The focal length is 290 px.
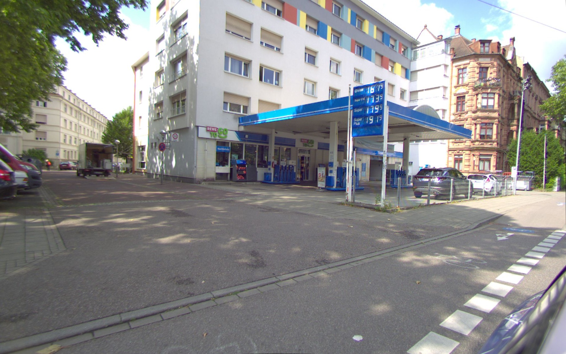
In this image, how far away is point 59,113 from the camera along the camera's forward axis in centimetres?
5620

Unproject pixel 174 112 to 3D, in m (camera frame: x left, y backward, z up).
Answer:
(8.32, -23.32, 4.66)

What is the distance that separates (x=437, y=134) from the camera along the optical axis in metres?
24.0

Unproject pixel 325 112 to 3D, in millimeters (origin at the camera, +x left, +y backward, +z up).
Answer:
(-2530, -16097, 3212)

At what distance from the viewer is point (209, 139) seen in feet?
68.7

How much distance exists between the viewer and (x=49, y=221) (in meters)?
6.62

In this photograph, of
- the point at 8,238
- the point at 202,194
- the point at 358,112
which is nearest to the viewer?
the point at 8,238

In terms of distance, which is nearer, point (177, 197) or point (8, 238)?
point (8, 238)

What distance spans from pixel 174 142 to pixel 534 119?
205 feet

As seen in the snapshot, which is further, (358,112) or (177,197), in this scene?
(177,197)

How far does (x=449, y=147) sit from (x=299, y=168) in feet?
75.2

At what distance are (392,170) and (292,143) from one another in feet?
28.5

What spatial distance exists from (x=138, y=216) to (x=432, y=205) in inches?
405

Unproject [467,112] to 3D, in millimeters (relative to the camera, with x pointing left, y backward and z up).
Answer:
(-23426, -36359, 7334)

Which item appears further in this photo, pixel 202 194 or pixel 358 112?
pixel 202 194

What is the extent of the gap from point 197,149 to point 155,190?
17.9 feet

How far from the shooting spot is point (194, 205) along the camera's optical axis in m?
9.84

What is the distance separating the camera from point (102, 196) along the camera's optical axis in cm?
1166

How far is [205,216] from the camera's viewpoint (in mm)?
7949

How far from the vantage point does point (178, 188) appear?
17.1 metres

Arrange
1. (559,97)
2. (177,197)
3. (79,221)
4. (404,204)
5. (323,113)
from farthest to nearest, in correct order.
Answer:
(559,97)
(323,113)
(177,197)
(404,204)
(79,221)

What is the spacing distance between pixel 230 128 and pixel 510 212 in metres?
17.1

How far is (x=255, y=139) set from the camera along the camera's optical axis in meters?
23.4
